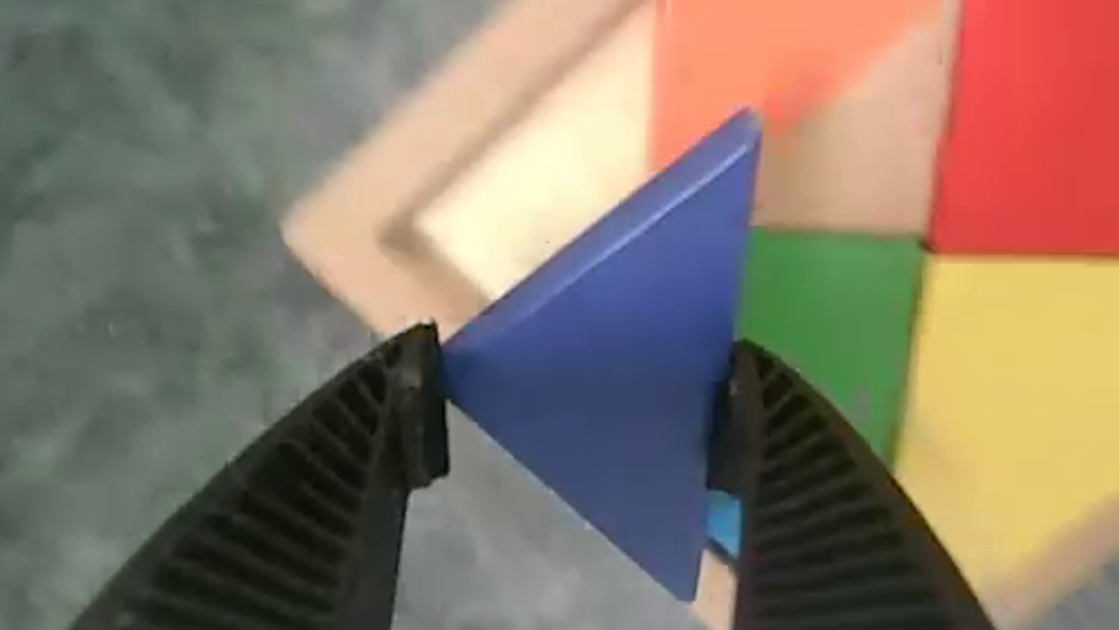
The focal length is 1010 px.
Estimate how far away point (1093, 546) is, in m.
0.152
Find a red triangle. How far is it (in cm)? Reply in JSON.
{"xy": [1108, 108], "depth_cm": 13.1}
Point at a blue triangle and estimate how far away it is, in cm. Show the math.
Location: (590, 369)
Endpoints: (477, 319), (728, 357)
Size in the image = √((728 − 477)² + (357 − 319)²) = 254 px
Real size ≈ 3.1 cm
Distance = focal length × real size ÷ size in the image = 1010 × 3.1 ÷ 254 = 12.3 cm
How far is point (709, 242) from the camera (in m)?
0.118
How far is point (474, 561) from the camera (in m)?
0.162
